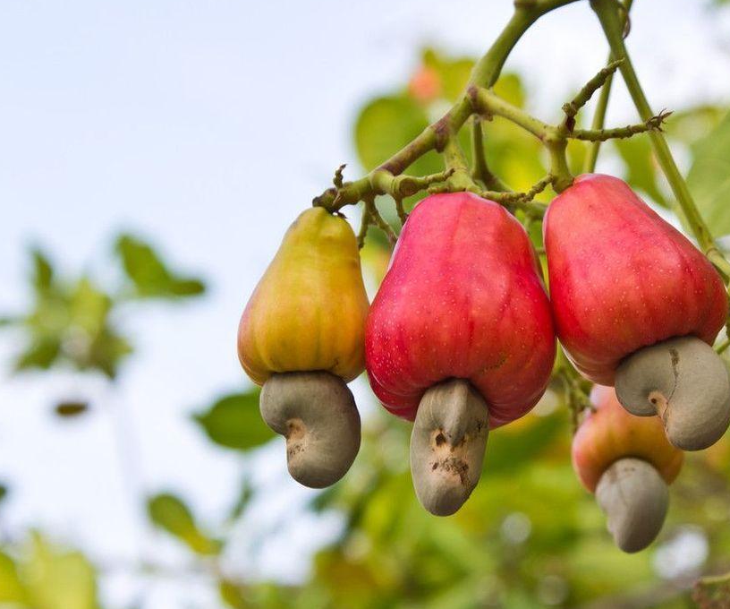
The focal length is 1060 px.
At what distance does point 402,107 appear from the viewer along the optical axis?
2138mm

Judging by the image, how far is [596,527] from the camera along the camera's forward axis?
2752 mm

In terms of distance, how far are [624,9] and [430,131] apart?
0.32 m

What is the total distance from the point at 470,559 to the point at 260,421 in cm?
99

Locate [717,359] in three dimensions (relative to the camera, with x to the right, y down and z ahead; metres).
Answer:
(0.30, 0.05, 0.90)

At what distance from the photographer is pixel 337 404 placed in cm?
98

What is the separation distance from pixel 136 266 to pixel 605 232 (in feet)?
7.38

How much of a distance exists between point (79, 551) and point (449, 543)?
40.9 inches

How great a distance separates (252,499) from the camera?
2825mm

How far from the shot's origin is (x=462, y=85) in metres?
2.86

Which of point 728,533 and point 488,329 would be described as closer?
point 488,329

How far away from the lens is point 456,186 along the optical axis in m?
1.05

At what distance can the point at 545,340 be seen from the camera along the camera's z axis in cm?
93

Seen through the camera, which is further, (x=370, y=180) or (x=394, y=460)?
(x=394, y=460)

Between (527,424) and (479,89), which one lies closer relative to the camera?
(479,89)

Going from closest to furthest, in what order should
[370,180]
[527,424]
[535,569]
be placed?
[370,180], [527,424], [535,569]

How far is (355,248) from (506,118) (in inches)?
7.8

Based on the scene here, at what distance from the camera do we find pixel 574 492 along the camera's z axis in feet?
8.41

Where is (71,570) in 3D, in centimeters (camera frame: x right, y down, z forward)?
(-79, 72, 290)

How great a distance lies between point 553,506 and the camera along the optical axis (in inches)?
102

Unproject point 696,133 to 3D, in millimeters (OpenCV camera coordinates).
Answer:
(950, -489, 3017)

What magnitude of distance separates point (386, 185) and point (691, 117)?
213cm

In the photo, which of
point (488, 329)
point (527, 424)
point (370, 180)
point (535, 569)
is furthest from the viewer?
point (535, 569)
